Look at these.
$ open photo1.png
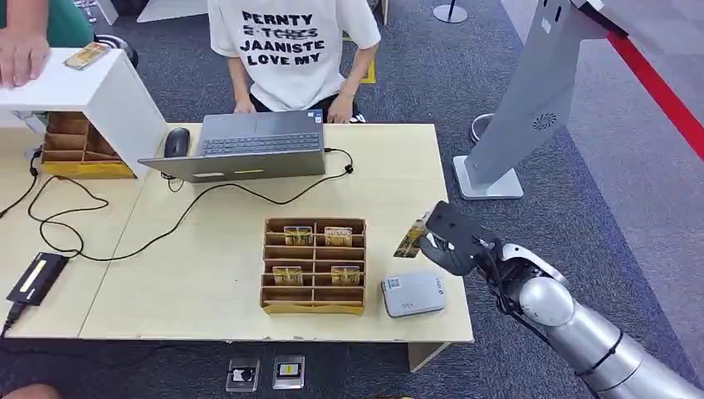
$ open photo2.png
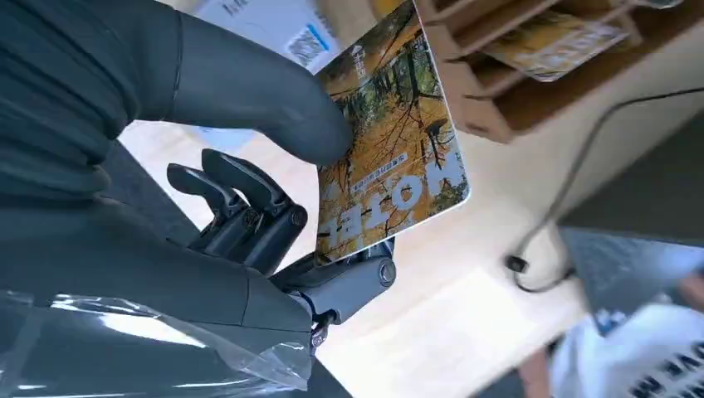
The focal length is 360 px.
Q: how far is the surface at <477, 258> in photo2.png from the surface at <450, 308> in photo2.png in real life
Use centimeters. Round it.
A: 7
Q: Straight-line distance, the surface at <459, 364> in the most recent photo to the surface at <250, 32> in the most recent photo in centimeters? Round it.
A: 47
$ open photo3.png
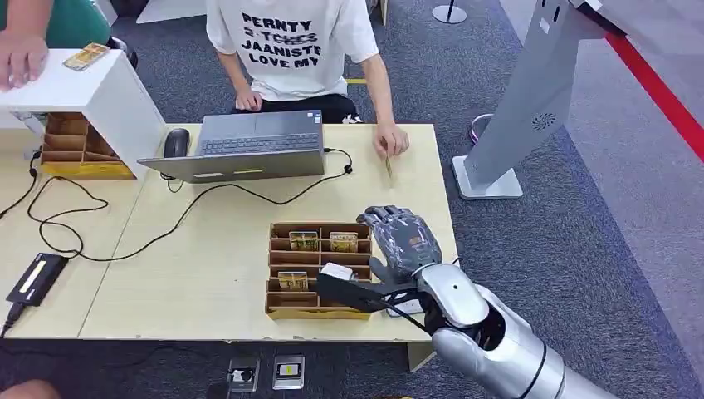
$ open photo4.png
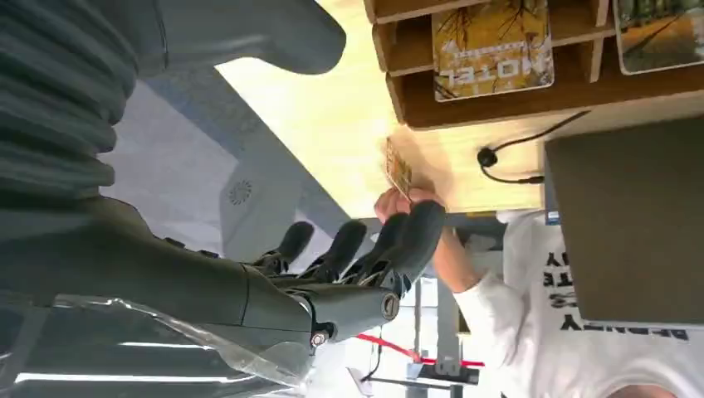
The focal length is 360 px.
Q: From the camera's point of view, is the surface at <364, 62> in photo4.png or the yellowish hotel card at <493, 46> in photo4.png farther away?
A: surface at <364, 62> in photo4.png
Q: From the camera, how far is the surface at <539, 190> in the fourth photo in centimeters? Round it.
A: 52
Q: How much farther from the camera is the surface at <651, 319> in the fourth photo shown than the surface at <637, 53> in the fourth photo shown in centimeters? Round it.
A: 7
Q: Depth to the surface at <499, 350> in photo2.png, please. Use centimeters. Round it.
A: 50
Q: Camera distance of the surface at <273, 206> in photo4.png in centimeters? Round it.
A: 126
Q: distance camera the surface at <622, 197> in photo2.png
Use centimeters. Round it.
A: 38
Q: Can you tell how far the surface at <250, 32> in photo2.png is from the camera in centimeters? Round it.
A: 27
